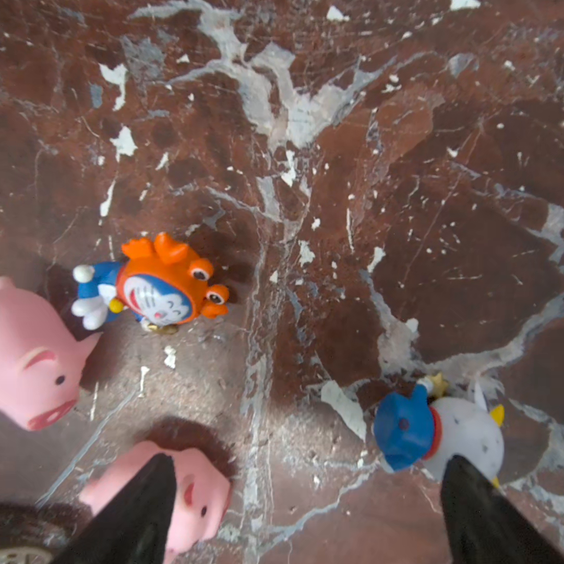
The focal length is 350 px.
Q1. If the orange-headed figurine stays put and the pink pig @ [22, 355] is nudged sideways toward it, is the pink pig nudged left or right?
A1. Right

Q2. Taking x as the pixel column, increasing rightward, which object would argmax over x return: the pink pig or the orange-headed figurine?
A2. The orange-headed figurine

